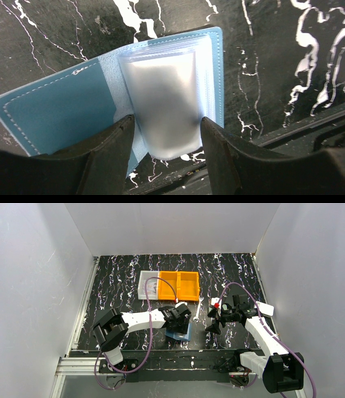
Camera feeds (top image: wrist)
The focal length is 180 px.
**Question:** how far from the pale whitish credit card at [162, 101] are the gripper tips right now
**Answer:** 2.5 centimeters

